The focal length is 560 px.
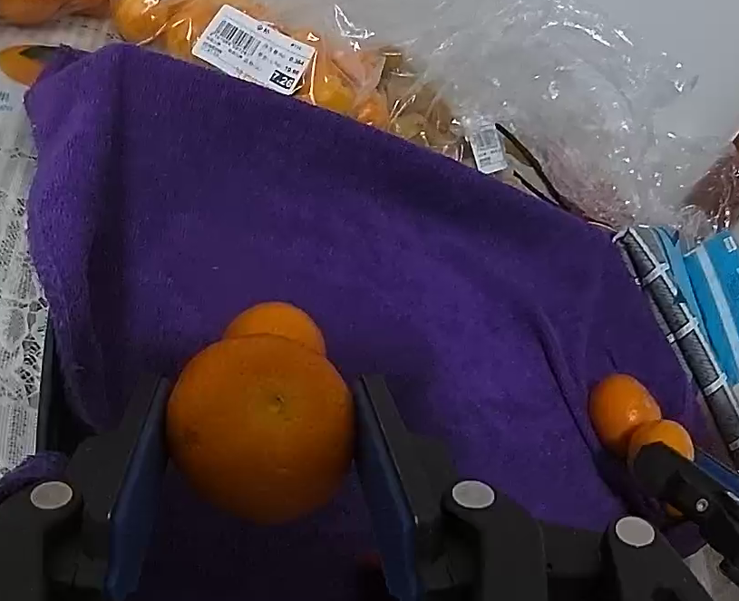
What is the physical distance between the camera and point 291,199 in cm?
23.3

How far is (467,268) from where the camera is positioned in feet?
0.934

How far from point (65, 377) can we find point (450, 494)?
0.081 meters

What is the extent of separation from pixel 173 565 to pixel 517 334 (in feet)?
0.665

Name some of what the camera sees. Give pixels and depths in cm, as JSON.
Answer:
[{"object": "purple towel", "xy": [316, 236], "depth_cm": 23.2}]

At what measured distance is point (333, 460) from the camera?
103 mm

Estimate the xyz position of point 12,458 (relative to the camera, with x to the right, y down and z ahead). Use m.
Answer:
(-0.087, 0.042, 0.115)

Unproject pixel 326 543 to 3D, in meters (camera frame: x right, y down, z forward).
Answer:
(-0.010, 0.071, 0.151)

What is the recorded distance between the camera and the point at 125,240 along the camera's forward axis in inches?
6.58

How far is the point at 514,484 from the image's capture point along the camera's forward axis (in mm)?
211

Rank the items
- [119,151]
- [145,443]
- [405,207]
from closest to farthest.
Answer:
1. [145,443]
2. [119,151]
3. [405,207]

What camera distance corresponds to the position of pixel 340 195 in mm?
252

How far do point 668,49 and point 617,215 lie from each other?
0.224m

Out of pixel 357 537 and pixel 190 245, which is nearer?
pixel 357 537

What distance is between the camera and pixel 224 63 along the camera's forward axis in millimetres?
259

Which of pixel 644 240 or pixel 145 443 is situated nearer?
pixel 145 443

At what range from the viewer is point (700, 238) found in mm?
481

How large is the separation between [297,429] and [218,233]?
4.69 inches
